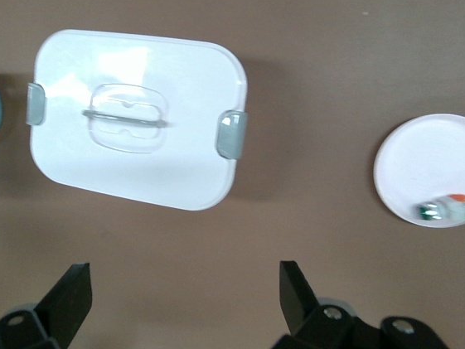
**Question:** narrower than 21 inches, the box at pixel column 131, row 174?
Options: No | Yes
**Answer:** Yes

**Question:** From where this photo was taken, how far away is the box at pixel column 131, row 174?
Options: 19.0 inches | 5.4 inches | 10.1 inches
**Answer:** 19.0 inches

